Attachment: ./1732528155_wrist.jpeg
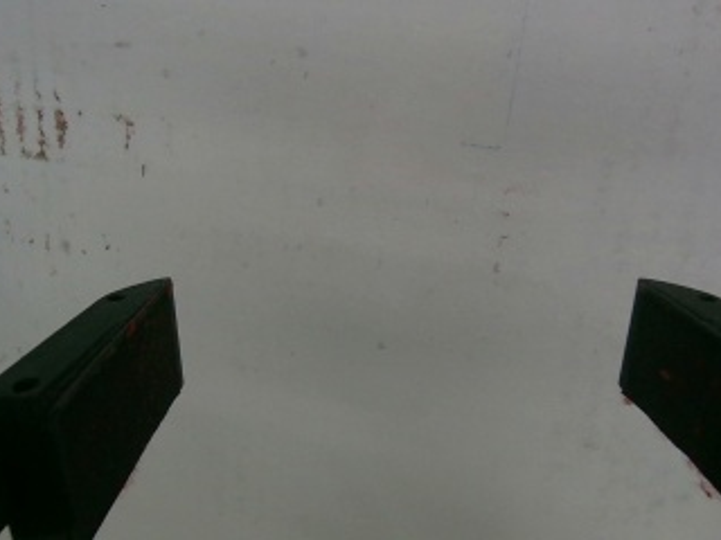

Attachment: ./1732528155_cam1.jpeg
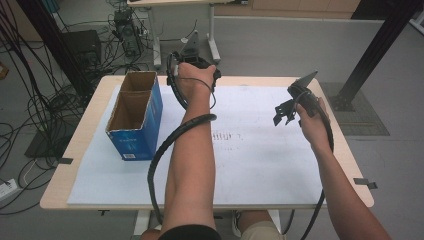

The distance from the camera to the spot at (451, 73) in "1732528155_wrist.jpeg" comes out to 196 mm.
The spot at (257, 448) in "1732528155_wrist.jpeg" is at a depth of 257 mm.
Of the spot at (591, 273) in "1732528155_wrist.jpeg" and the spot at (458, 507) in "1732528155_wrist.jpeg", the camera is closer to the spot at (591, 273) in "1732528155_wrist.jpeg".
